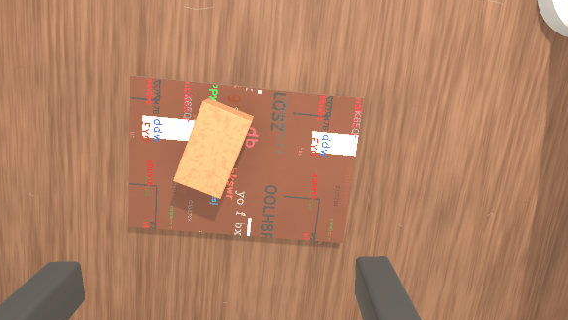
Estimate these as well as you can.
**how far ahead of the gripper tips is the box seen at (212, 148) along its axis
(A) 30 cm (B) 19 cm (C) 12 cm**
B

**Compute the displacement from the fingertips to the spot at (368, 24) in the end-effector frame.
(A) right: 9 cm, up: 9 cm, forward: 23 cm (B) left: 9 cm, up: 9 cm, forward: 23 cm (C) left: 9 cm, down: 9 cm, forward: 23 cm (D) right: 9 cm, down: 9 cm, forward: 23 cm**
A

**Are the gripper fingertips closer than 15 cm to the book seen at (268, 172)?
(A) No (B) Yes**
A

**What's the horizontal offset of the box seen at (212, 148) from the tool tip in this view?
(A) right: 4 cm (B) left: 4 cm**
B

**how far sideways is the spot at (156, 70) from the tool tip
(A) left: 9 cm (B) right: 9 cm**
A

**wrist cam says up or down from the gripper axis for the spot at (156, 70)?
(A) up (B) down**
A

**Please estimate how far the spot at (156, 70) lies ahead of the gripper tips along its pointing axis.
(A) 40 cm (B) 23 cm**
B

